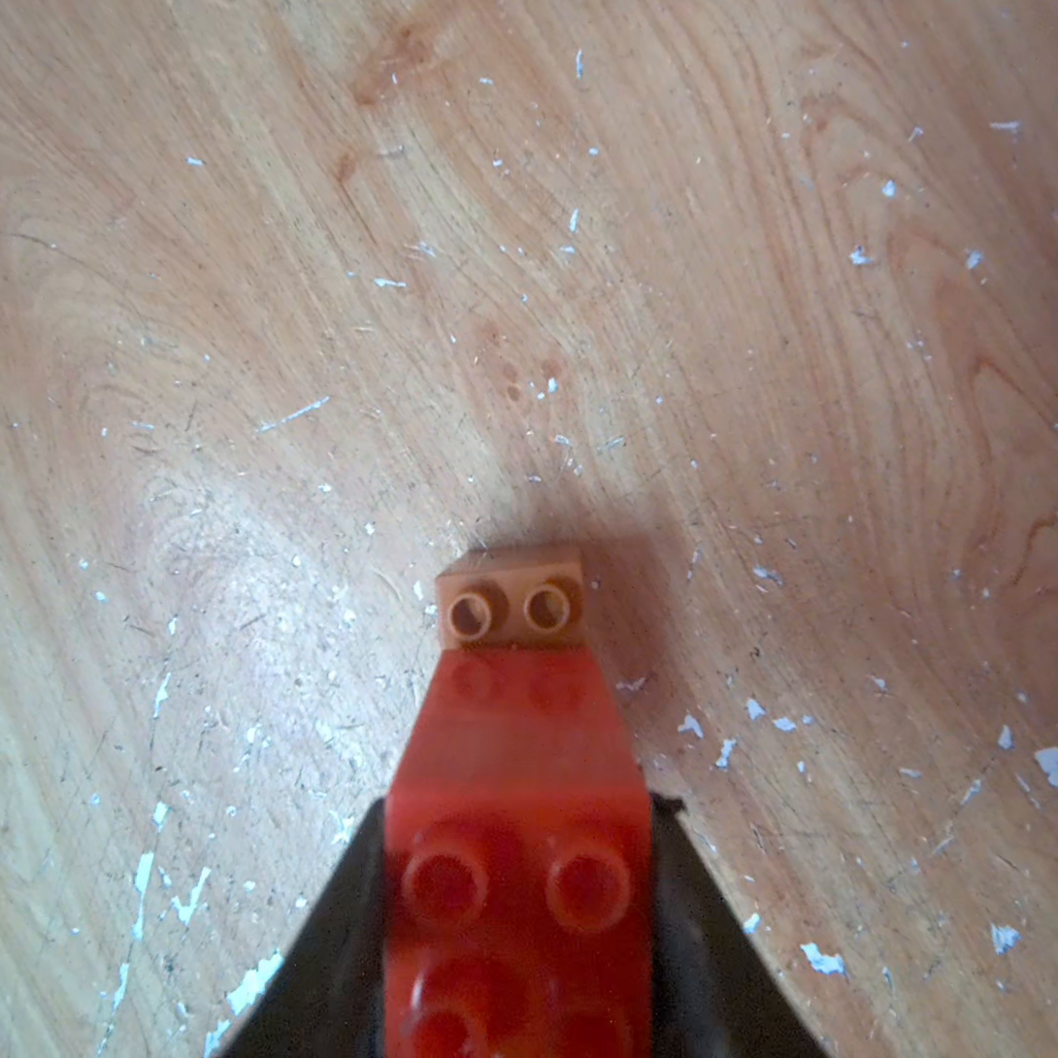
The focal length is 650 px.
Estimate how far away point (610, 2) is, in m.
0.182
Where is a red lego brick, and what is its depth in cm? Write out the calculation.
Location: (514, 829)
Edge pixels: (385, 852), (650, 852)
Apparent size = 650 - 385 = 265 px
True size: about 3.1 cm
Depth = focal length * true size / apparent size = 650 * 3.1 / 265 = 7.6 cm
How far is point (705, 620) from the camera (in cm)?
17.6
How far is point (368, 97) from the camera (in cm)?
18.9
